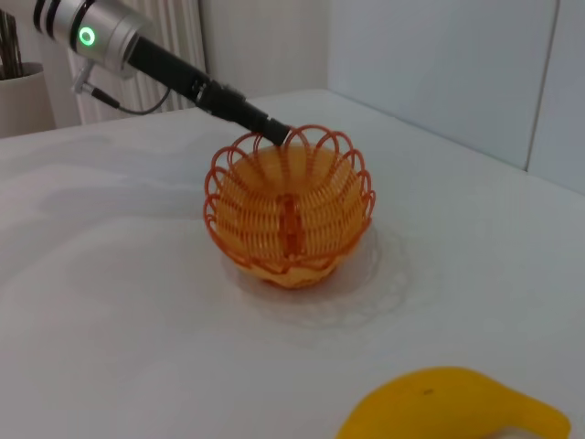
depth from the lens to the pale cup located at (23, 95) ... 78 in.
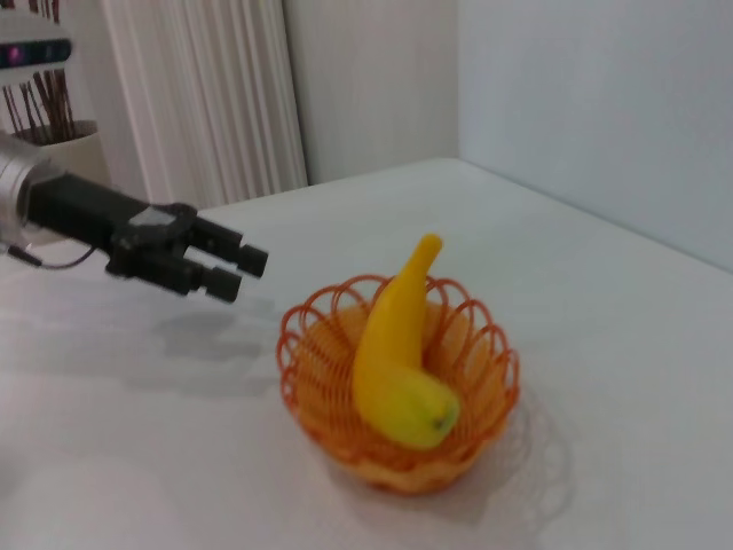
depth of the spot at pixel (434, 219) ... 26 in.
